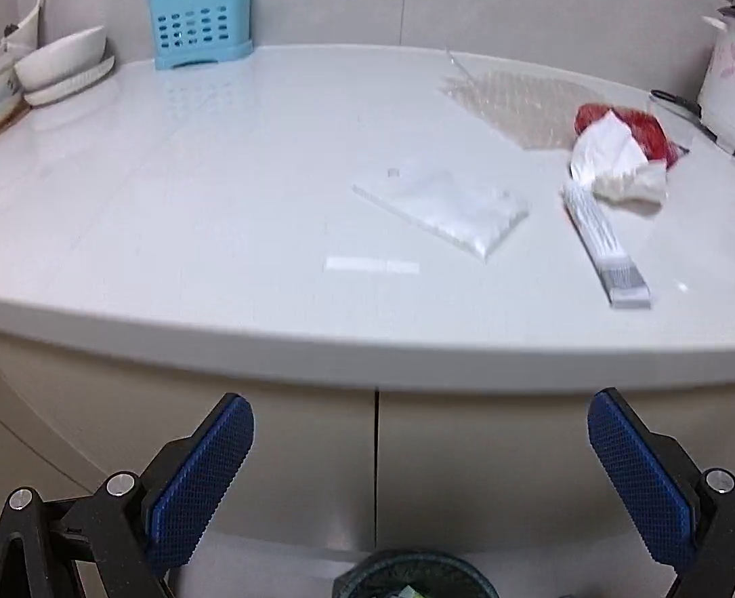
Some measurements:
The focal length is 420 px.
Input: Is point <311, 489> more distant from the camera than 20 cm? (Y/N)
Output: Y
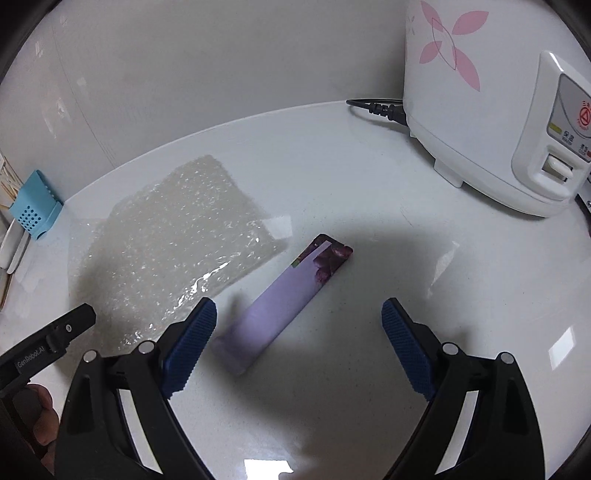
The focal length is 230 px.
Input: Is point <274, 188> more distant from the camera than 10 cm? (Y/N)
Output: Y
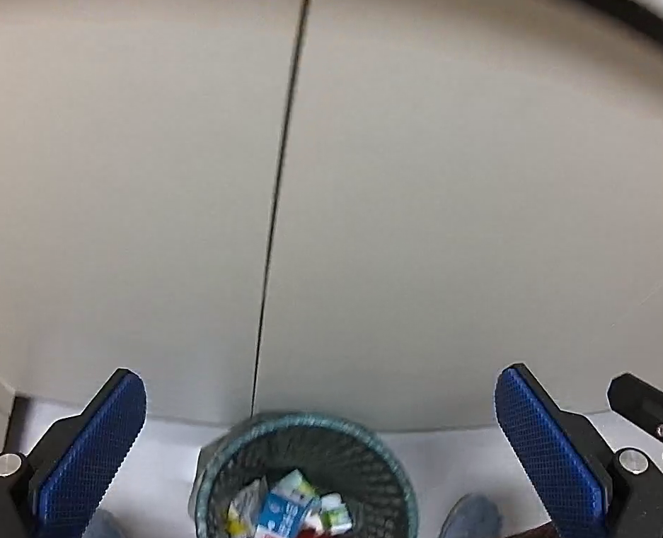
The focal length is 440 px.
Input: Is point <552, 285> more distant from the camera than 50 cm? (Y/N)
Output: N
